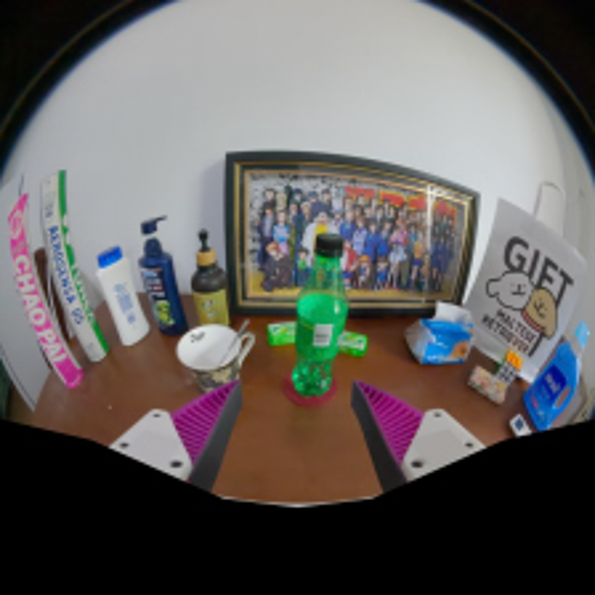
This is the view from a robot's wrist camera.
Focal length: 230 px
What's the range from the camera to the point at (139, 229) (millimeters)? Return JSON. Answer: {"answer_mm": 488}
Give the depth of the point at (285, 107) relative to the camera. Answer in millimeters. Return JSON. Answer: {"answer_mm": 378}
depth from camera for the point at (296, 285)
Answer in millimeters. Return JSON. Answer: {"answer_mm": 512}
Which is further off, the point at (171, 243) or the point at (322, 381)? Return JSON. Answer: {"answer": "point at (171, 243)"}
The point at (298, 139) — depth (millimeters)? Return JSON. Answer: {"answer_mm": 422}
